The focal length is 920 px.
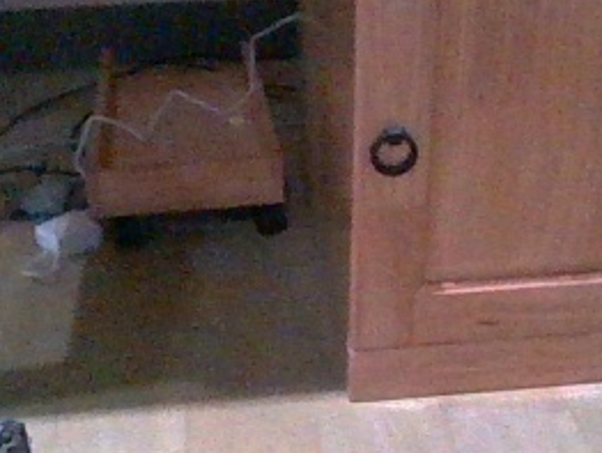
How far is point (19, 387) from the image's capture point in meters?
0.978

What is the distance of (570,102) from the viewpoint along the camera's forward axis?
0.792 m

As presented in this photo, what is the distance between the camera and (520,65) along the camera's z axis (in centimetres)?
77.4

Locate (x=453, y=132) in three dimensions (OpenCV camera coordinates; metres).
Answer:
(0.133, -0.082, 0.798)

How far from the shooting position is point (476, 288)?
0.866 m

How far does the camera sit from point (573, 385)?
933 mm

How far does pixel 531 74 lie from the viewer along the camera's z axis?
777 millimetres

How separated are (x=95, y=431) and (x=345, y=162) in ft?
1.200

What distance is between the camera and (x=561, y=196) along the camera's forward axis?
0.830m

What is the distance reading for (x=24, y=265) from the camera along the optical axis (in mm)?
1194

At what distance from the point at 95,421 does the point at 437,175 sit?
1.389 feet

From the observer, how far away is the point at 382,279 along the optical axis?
85.7 cm

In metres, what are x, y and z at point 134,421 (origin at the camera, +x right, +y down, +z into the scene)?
(-0.168, 0.198, 0.923)

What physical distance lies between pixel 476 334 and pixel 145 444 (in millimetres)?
340

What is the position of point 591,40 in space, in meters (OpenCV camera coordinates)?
(0.245, -0.157, 0.768)
